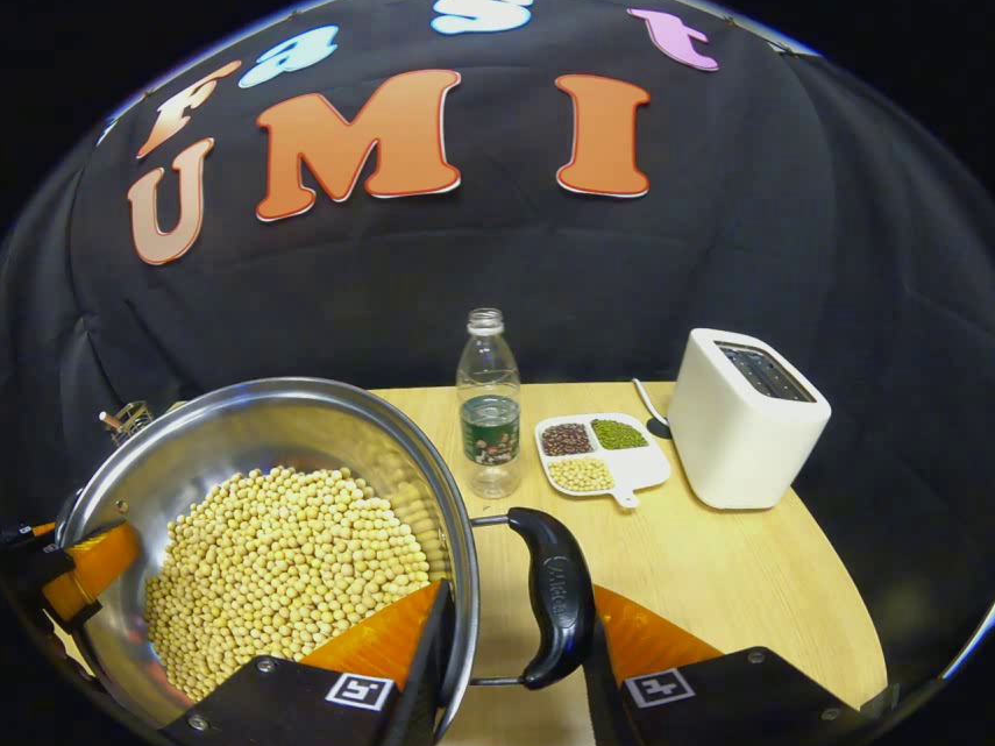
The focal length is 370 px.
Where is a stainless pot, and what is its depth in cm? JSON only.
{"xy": [301, 423], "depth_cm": 21.2}
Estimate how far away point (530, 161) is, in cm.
44.7
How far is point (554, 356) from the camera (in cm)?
69.3
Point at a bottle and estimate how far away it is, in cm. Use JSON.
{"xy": [488, 382], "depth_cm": 32.7}
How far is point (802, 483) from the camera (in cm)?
61.7
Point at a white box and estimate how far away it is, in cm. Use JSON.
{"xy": [747, 432], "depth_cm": 30.6}
